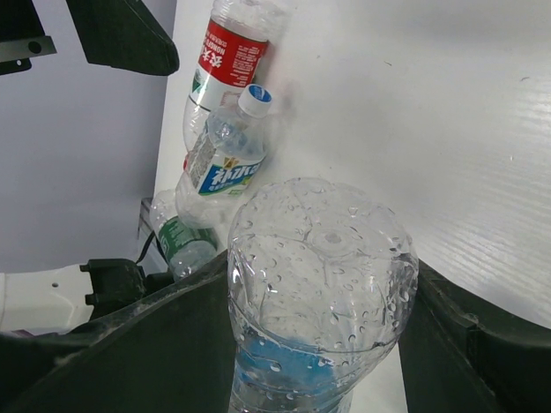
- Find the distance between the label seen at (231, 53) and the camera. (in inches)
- It's roughly 15.6 inches from the lens.
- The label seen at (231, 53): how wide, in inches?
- Maybe 2.3 inches.
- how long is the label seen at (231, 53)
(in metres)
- Roughly 0.086 metres.
